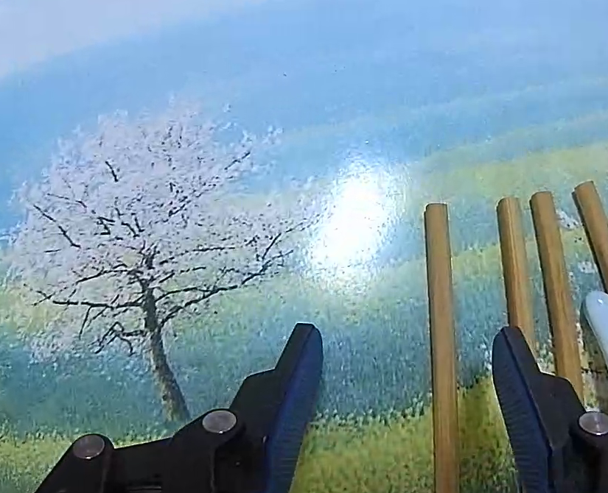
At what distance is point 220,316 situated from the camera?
0.494 ft

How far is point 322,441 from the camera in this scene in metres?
0.14

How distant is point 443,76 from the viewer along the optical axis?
168mm

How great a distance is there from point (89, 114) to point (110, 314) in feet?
0.28

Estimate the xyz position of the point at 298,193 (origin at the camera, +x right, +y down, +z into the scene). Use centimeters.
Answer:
(-0.2, -1.8, 15.9)

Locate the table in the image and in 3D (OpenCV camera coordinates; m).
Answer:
(177, 10), at (-0.065, -0.107, 0.187)

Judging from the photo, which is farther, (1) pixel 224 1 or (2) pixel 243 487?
(1) pixel 224 1

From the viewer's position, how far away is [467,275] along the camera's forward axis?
5.80 inches

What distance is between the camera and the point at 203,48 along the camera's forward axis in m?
0.18

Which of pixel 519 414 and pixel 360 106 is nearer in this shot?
pixel 519 414

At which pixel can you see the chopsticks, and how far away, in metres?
[442, 378], 0.138 metres

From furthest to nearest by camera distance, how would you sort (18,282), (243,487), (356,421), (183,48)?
(183,48) > (18,282) > (356,421) > (243,487)

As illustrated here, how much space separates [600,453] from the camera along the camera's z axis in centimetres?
6.0

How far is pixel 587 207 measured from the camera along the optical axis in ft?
0.48

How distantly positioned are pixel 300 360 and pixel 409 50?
13.3cm

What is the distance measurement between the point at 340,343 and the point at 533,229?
8.0 centimetres

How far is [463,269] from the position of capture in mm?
148

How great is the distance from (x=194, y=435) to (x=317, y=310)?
74 millimetres

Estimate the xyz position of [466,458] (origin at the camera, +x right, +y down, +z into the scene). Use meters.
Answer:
(0.050, 0.071, 0.132)
